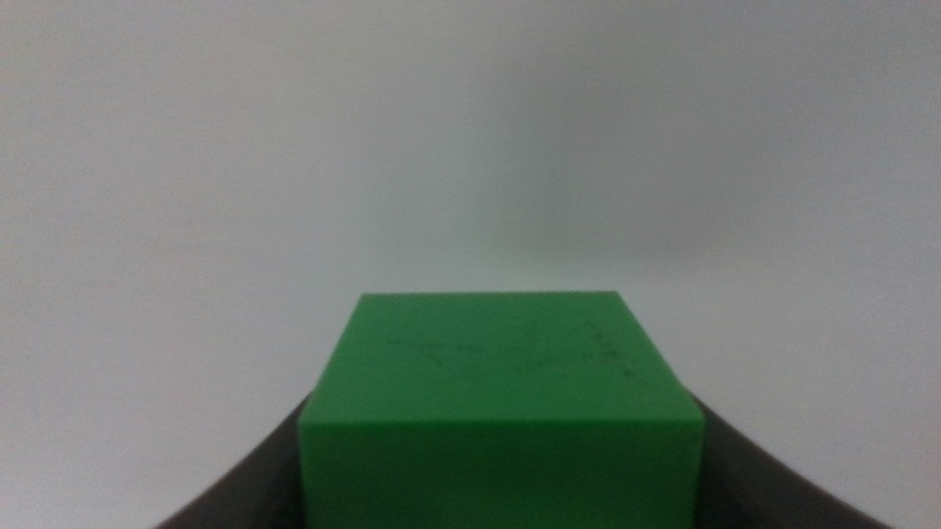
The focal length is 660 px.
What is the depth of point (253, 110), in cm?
16.5
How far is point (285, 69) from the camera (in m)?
0.16
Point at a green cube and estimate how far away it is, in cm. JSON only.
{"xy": [502, 413], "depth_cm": 8.6}
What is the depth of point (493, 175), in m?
0.17
